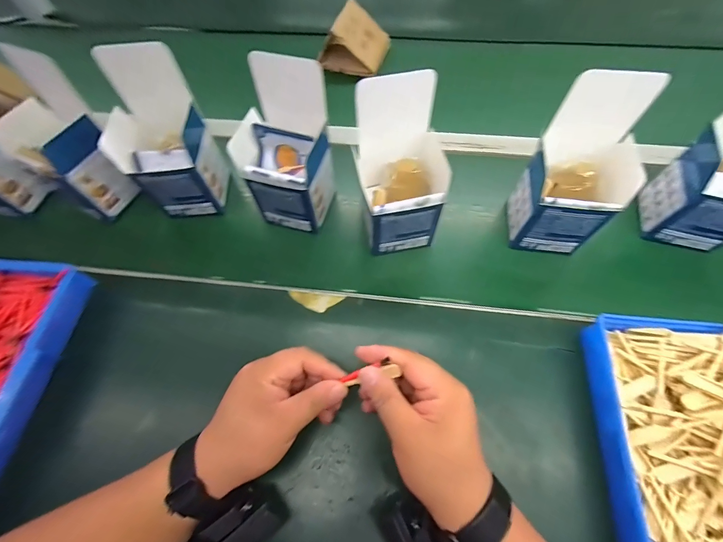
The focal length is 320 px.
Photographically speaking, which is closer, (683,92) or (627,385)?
(627,385)

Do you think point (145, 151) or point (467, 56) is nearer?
point (145, 151)

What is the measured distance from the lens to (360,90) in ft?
1.03

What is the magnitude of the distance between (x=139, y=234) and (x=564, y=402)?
0.63m

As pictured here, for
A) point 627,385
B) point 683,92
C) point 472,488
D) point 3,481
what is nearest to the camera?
point 472,488

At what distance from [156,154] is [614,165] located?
0.53 meters

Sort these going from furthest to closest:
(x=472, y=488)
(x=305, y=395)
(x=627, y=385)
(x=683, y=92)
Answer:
(x=683, y=92) → (x=627, y=385) → (x=305, y=395) → (x=472, y=488)

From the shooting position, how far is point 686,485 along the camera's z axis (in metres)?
0.28

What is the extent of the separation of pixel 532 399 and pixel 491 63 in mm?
802

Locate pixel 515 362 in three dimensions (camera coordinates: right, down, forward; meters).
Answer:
(0.169, 0.101, 0.356)

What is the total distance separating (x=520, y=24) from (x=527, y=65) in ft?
0.32

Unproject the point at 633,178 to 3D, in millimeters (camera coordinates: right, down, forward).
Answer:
(274, -94, 327)

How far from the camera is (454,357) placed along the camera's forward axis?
366mm

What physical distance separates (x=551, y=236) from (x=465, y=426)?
0.876 ft

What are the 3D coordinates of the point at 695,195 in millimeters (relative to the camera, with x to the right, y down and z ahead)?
(370, -84, 360)

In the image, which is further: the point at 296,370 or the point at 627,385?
the point at 627,385

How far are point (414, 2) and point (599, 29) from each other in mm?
438

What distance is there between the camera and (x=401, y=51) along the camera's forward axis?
2.533 ft

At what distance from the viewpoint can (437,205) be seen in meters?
0.36

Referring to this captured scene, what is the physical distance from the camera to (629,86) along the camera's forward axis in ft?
1.01

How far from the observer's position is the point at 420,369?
0.26 m

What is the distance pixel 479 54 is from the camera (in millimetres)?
786

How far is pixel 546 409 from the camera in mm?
333
